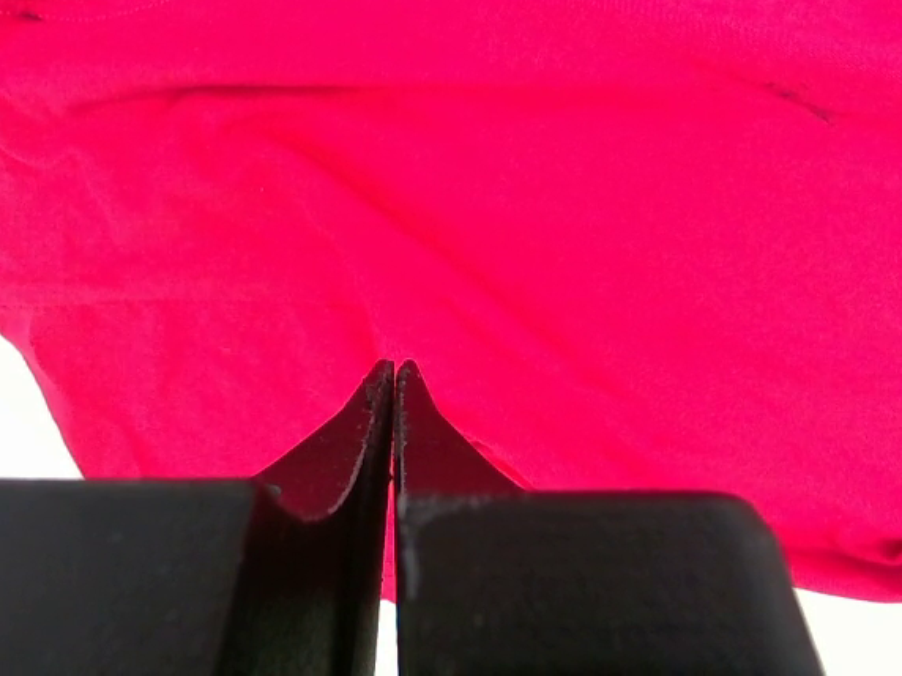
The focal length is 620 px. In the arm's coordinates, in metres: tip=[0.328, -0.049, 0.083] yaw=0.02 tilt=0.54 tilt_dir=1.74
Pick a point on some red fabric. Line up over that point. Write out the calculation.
Red fabric: pixel (587, 167)
Spot straight below the gripper: (414, 311)
Offset right in the picture: about 0.055 m
Offset up in the picture: about 0.051 m
Picture right, in the arm's axes = (cos(yaw), sin(yaw)) = (cos(0.02), sin(0.02)) = (1.000, 0.020)
Picture up, in the arm's axes = (-sin(yaw), cos(yaw)) = (-0.020, 1.000)
Move = offset right * picture right + offset up * picture up = 0.055 * (1.000, 0.020) + 0.051 * (-0.020, 1.000) = (0.054, 0.052) m
Goal = tip + move = (0.328, -0.049) + (0.054, 0.052) = (0.382, 0.003) m
Distance to move = sqrt(0.054^2 + 0.052^2) = 0.075 m
Already lined up (within 0.02 m)? 0.075 >= 0.02, so no
